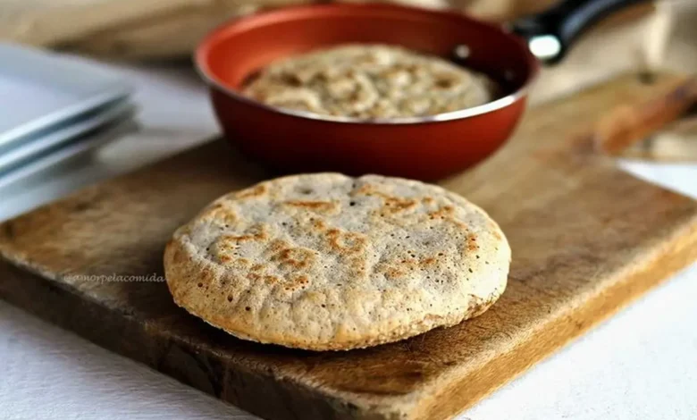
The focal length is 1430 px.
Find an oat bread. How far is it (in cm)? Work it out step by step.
Position in the image: (336, 262)
Edges: (164, 264), (508, 256)
Span in the image = √((508 − 164)² + (264 − 256)²) = 344 px
Real span ≈ 12.3 cm
Depth = focal length × real span ÷ span in the image = 1430 × 12.3 ÷ 344 = 51.1 cm
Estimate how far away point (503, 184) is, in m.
0.644
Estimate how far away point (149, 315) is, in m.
0.522
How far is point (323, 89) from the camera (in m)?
0.644
